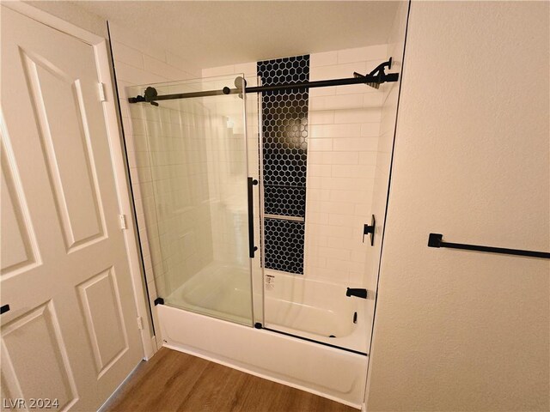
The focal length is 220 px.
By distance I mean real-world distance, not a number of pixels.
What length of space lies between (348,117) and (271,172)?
2.54 ft

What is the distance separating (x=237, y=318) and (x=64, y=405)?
0.96 meters

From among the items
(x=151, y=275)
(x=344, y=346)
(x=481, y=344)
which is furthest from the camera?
(x=151, y=275)

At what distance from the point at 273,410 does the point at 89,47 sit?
2.32 meters

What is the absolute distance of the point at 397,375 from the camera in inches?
43.0

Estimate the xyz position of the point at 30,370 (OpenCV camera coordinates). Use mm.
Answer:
(-1098, 739, 983)

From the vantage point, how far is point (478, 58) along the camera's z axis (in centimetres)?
74

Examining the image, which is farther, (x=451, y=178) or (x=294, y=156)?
(x=294, y=156)

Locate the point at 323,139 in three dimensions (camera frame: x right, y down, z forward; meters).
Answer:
(0.40, -0.55, 1.81)

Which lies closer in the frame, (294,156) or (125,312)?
(125,312)

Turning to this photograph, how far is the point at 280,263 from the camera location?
2.20 meters

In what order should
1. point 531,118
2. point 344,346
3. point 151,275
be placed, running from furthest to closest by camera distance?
point 151,275 → point 344,346 → point 531,118

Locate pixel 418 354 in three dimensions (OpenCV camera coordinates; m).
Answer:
(0.68, 0.70, 1.03)

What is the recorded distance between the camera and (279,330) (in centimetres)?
144

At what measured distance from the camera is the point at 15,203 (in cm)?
92

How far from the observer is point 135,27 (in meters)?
1.29

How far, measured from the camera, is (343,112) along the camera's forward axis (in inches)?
67.4

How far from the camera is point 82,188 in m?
1.17

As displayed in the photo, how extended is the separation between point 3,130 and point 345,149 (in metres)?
1.88

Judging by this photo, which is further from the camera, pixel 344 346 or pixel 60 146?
pixel 344 346

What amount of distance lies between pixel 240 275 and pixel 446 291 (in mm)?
1170

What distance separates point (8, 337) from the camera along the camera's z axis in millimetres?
903

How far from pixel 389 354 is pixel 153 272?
1.62 m
